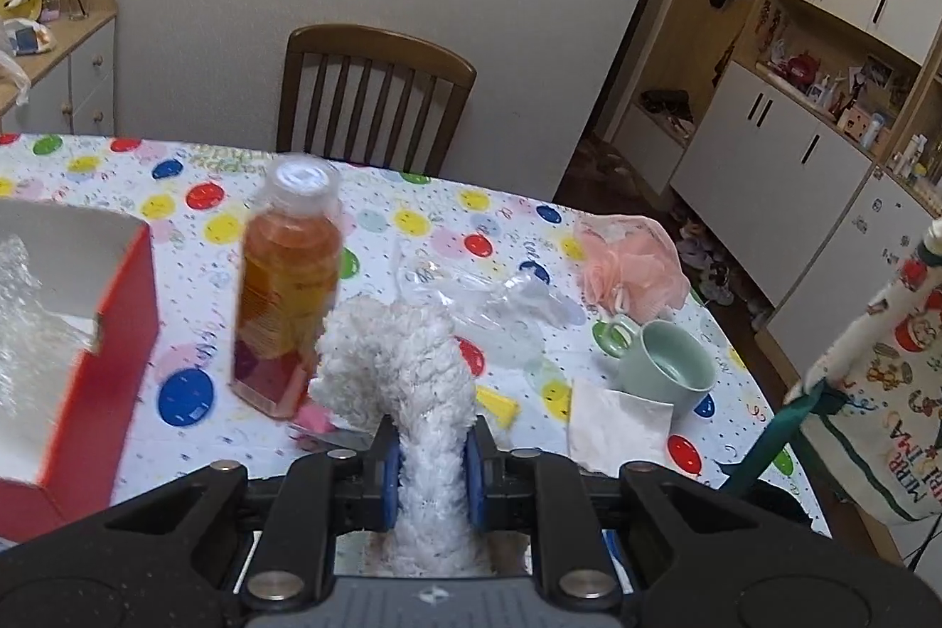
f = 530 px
Input: Is it false that the pink bag at column 633, row 274 sits left of the photo's centre?
Output: yes
Input: If you covered the half of the photo that doesn't show the part of the box at column 91, row 259, which half would stay visible, left or right?
Output: left
